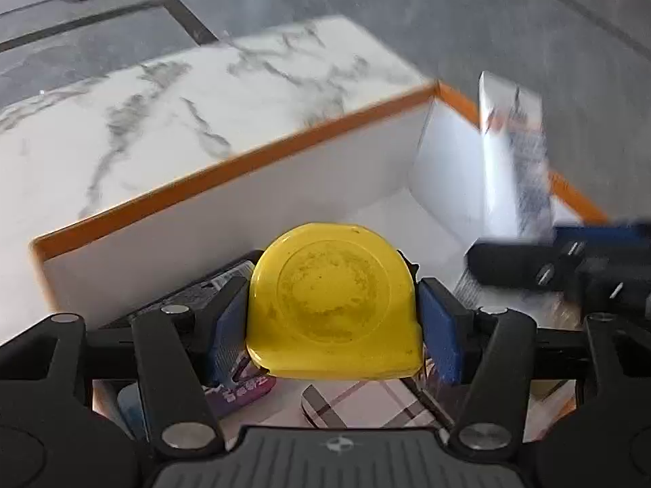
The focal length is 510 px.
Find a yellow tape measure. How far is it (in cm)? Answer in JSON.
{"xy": [333, 304], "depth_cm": 13.2}
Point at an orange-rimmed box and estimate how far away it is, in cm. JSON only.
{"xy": [229, 170], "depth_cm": 27.7}
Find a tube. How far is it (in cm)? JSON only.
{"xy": [516, 150], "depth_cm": 18.8}
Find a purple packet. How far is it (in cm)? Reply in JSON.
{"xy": [249, 390], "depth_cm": 27.9}
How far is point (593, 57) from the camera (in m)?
1.68
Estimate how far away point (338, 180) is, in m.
0.36
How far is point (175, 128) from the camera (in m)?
0.46
